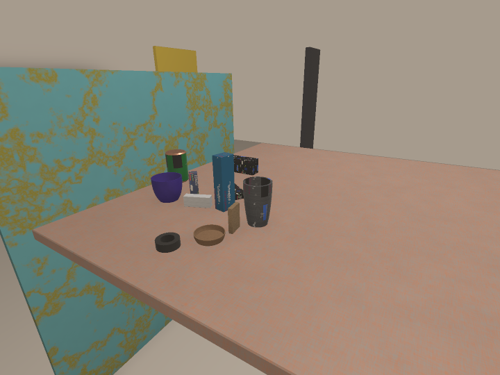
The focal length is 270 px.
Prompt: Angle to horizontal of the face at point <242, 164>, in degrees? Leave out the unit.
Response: 90

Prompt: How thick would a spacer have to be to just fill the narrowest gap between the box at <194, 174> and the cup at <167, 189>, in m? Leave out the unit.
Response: 0.023

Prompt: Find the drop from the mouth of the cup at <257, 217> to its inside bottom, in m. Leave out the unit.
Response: 0.111

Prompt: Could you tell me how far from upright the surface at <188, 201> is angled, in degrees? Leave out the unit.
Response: 0

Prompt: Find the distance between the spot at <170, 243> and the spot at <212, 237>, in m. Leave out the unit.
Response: 0.097

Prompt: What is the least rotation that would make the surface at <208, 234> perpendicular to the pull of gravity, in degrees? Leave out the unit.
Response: 0

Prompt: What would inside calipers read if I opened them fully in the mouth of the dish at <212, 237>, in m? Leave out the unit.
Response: 0.070

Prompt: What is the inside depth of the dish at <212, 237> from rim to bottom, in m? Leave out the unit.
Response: 0.013

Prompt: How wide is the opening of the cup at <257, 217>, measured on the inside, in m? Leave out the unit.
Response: 0.064

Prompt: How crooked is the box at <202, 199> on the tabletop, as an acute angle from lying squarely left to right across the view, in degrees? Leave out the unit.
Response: 9

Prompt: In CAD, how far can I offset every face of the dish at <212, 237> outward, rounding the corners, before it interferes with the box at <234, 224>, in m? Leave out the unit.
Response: 0.011

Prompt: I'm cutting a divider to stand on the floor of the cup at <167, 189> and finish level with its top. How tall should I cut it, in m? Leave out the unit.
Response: 0.069

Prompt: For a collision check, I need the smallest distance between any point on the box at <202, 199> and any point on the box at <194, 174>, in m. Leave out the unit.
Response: 0.012

